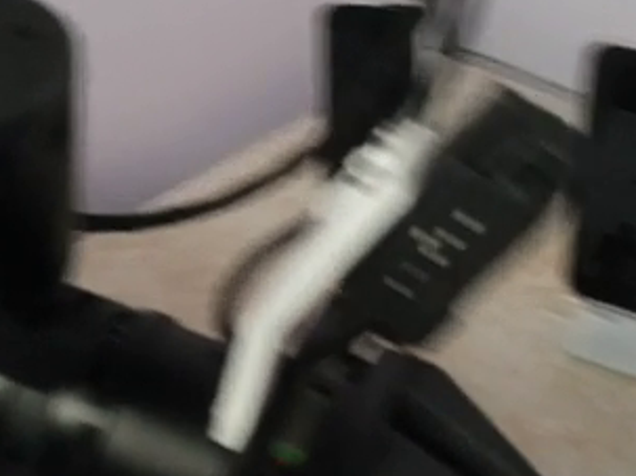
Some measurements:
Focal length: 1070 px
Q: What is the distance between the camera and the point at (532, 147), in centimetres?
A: 19.9
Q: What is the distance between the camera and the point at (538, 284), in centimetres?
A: 68.6
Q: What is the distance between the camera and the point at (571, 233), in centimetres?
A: 61.2
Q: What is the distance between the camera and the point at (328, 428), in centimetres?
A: 23.2
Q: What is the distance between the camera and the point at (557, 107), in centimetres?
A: 86.0
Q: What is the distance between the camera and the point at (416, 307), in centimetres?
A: 21.4
